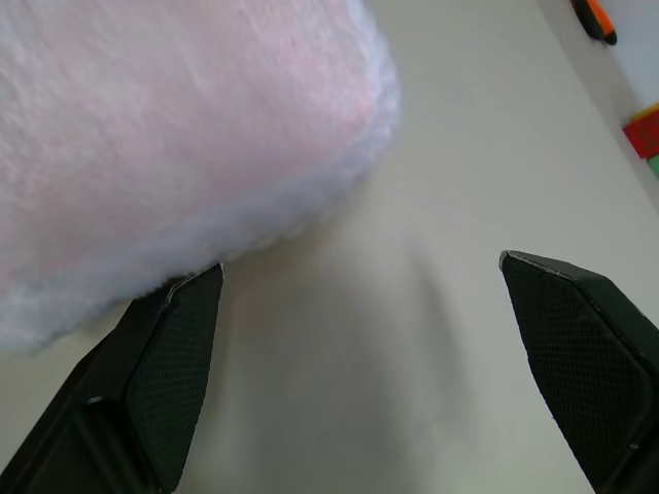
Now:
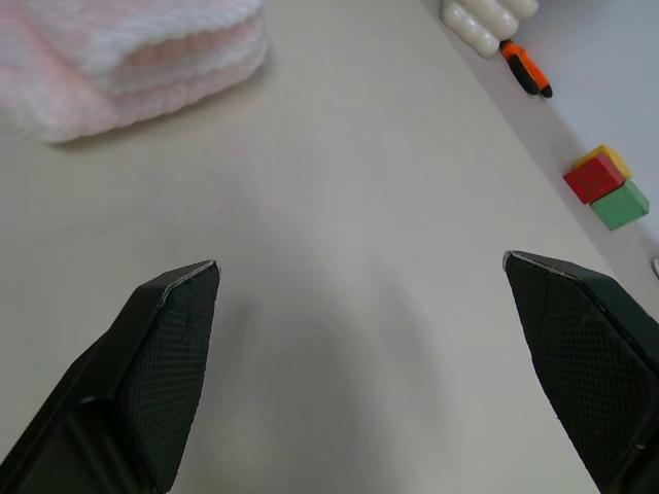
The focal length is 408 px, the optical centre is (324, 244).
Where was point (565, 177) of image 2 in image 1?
[625, 130]
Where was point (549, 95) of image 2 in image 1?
[613, 42]
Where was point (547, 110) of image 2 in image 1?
[609, 59]
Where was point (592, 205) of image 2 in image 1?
[649, 160]
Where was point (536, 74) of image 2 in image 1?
[602, 18]
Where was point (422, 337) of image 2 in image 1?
[496, 257]
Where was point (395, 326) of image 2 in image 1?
[471, 243]
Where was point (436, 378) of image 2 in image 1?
[509, 298]
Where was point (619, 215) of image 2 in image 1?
out of view
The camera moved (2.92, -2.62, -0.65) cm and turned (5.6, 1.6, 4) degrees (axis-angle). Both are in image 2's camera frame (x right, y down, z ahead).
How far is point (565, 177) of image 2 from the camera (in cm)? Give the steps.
Same point in image 1: (625, 130)
Lens distortion: small
Without the rotation = (625, 130) rotated by (-5.6, -1.6, -4) degrees = (594, 154)
Shift in x = 594 - 565 = 29 px
Pixels from centre = 594 - 324 = 270 px
Depth = (focal length * move right - pixels from centre * move ahead) / shift = (408 * 2.92 - 270 * (-0.65)) / 29 = (1191.36 - (-175.5)) / 29 = 1366.86 / 29 = 47.1 cm
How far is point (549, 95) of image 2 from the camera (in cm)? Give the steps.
Same point in image 1: (613, 42)
Lens distortion: small
Without the rotation = (613, 42) rotated by (-5.6, -1.6, -4) degrees = (572, 75)
Shift in x = 572 - 549 = 23 px
Pixels from centre = 572 - 324 = 248 px
Depth = (focal length * move right - pixels from centre * move ahead) / shift = (408 * 2.92 - 248 * (-0.65)) / 23 = (1191.36 - (-161.2)) / 23 = 1352.56 / 23 = 58.8 cm
